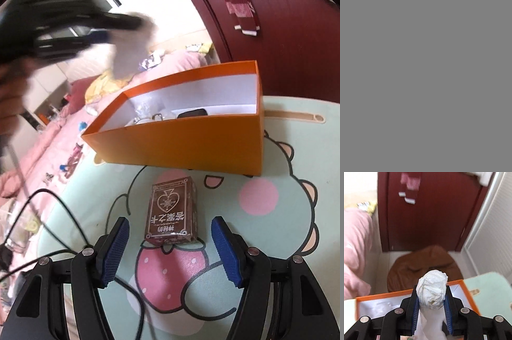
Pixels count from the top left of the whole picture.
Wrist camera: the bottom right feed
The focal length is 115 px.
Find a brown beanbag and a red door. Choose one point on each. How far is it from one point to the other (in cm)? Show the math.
Brown beanbag: pixel (424, 264), depth ~ 74.9 cm
Red door: pixel (431, 200), depth ~ 74.7 cm
Difference in the image plane ~ 45.4 cm
Depth difference = 74.9 - 74.7 = 0.2 cm
Distance = sqrt(difference in the image plane**2 + depth difference**2) = sqrt(45.4**2 + 0.2**2) = 45.4 cm
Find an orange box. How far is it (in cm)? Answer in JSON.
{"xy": [469, 295], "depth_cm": 23.7}
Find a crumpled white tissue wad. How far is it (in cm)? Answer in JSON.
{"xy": [432, 291], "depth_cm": 10.9}
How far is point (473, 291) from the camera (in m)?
0.324
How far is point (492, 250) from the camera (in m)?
0.796
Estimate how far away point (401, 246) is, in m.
1.030
